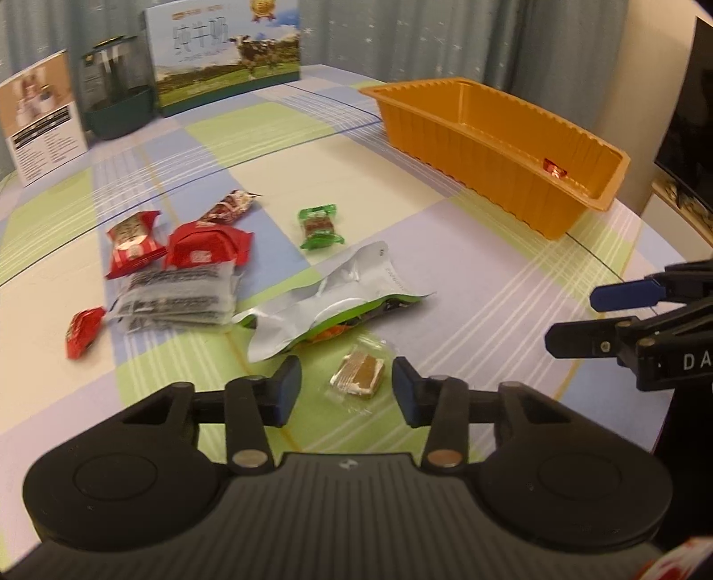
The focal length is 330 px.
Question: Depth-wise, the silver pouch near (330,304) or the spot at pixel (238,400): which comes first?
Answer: the spot at pixel (238,400)

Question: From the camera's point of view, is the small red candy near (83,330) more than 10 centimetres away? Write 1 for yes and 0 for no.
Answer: 1

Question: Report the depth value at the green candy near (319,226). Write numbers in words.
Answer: twenty-three centimetres

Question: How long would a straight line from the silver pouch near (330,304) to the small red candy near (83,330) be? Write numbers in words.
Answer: sixteen centimetres

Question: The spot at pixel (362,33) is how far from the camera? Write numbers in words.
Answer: seventy-three centimetres

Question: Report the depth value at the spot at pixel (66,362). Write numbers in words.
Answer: sixteen centimetres

